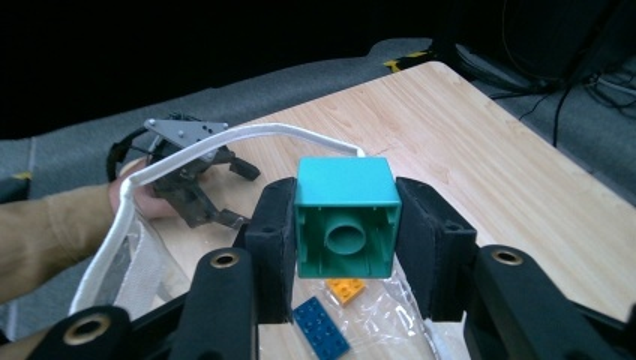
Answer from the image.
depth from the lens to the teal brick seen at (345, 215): 98 mm
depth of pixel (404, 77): 603 mm
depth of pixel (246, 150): 505 mm
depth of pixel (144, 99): 1368 mm
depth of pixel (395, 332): 336 mm
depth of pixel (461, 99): 557 mm
